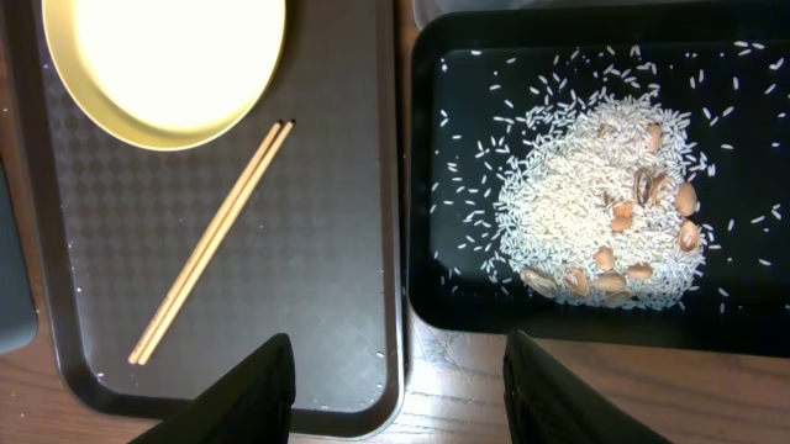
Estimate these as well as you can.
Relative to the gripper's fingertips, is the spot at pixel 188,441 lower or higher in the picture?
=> Lower.
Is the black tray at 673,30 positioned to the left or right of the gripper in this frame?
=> Right.
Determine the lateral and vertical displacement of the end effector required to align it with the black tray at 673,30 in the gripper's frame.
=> 16.1 cm right, 7.6 cm up.
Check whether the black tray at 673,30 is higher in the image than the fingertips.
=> Yes.
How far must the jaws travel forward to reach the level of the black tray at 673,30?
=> 18.2 cm.
